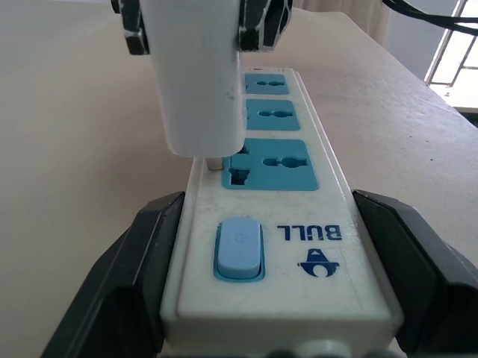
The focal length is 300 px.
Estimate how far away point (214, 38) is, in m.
0.06
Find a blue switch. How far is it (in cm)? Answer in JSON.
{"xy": [238, 247], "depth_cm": 7.6}
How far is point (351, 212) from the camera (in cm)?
9.1
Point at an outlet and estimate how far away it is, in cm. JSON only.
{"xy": [272, 163], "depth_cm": 11.5}
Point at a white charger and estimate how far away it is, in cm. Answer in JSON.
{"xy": [198, 78], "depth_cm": 6.9}
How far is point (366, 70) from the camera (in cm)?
29.3
